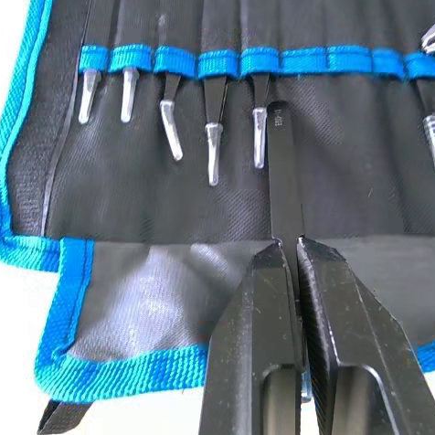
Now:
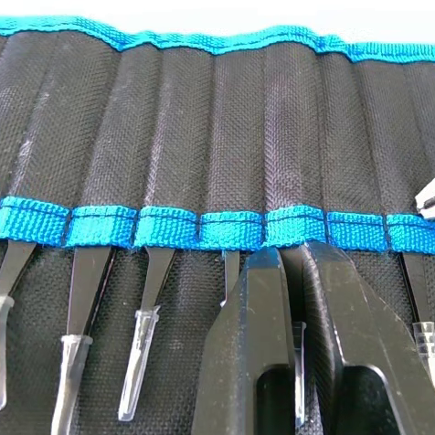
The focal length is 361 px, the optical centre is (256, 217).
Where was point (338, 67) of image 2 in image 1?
out of view
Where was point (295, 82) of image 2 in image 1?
out of view
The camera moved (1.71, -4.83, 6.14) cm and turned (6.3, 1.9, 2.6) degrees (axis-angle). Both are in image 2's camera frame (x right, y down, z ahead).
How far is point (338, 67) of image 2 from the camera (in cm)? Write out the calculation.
Same point in image 1: out of view, so can't triangulate
Estimated depth ≈ 13.9 cm
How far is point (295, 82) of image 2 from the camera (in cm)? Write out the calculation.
Same point in image 1: out of view, so can't triangulate
Estimated depth ≈ 12.9 cm
